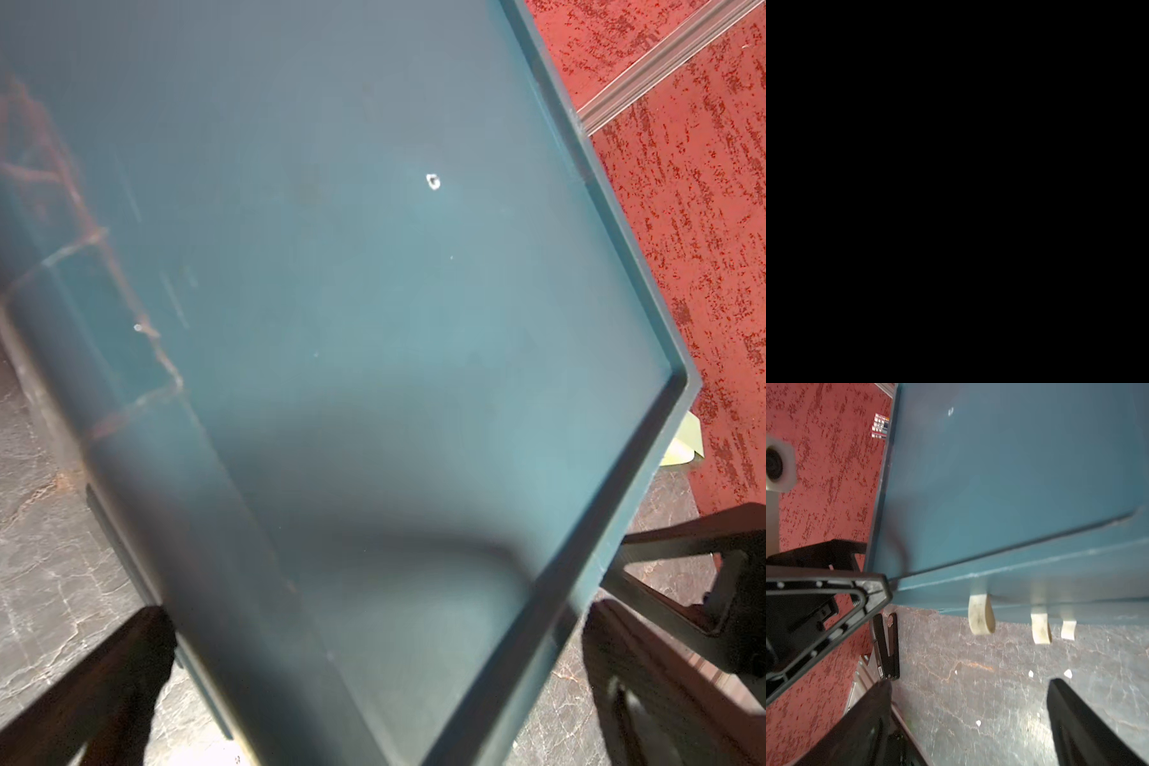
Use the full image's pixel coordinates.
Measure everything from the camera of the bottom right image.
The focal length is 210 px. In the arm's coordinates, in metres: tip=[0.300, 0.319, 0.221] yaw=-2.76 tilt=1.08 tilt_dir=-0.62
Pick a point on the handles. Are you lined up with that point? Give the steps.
Handles: pixel (981, 615)
Spot straight below the gripper: (1103, 675)
Gap right in the image ≈ 0.006 m (measured in the arm's xy plane; from this camera angle, the point appears left of the landing spot)
Gap up in the image ≈ 0.032 m
Image right, in the arm's axes = (cos(yaw), sin(yaw)) = (cos(-2.76), sin(-2.76)) = (-0.928, -0.372)
Image up, in the arm's axes = (-sin(yaw), cos(yaw)) = (0.372, -0.928)
Move = gap right · image right + gap up · image up = 0.006 · (-0.928, -0.372) + 0.032 · (0.372, -0.928) = (0.006, -0.032) m
Goal = tip + move = (0.300, 0.319) + (0.006, -0.032) = (0.306, 0.287) m
Length of the move = √(0.006² + (-0.032)²) = 0.033 m
Lined up (within 0.02 m)? 0.033 ≥ 0.02, so no
